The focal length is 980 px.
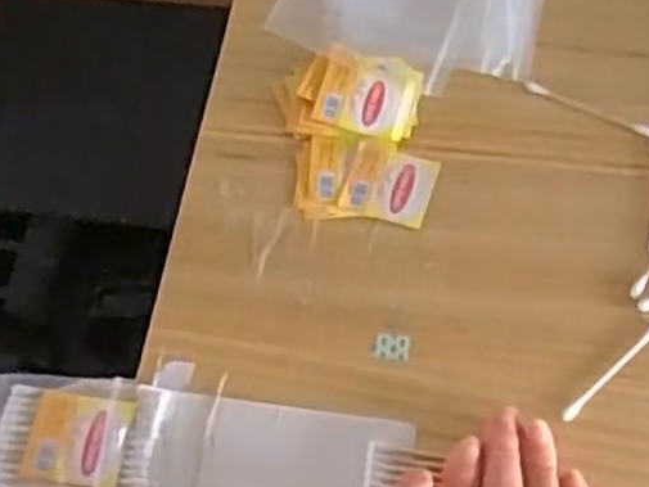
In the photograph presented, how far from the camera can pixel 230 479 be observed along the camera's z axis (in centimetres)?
45.0

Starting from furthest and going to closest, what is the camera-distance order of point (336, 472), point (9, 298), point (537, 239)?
point (9, 298) > point (537, 239) > point (336, 472)

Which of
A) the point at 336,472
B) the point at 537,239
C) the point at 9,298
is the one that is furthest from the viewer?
the point at 9,298

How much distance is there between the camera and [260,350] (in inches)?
18.96

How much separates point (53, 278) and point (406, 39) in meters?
0.717

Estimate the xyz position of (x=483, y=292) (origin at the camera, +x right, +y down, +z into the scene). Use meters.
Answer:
(0.080, 0.025, 0.489)

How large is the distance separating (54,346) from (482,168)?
2.470 ft

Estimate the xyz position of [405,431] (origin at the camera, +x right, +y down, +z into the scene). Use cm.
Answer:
(3.8, 8.8, 45.8)

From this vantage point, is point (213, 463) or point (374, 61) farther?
point (374, 61)

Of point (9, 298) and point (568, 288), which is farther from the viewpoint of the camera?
point (9, 298)

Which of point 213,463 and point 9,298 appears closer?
point 213,463

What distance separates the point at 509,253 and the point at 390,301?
67 millimetres

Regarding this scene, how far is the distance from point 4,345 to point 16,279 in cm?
7.4

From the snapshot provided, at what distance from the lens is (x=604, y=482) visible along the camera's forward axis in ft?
1.461

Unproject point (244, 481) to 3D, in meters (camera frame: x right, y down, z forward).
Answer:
(-0.036, 0.108, 0.450)

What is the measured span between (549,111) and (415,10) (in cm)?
9.5

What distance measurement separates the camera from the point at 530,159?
1.720 ft

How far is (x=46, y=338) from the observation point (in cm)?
114.1

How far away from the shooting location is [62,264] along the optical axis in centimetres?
116.2

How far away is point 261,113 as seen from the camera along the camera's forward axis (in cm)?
54.4

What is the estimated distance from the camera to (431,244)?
50.2 centimetres

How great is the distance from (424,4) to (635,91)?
13.0 centimetres

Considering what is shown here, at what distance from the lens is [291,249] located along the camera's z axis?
0.508m
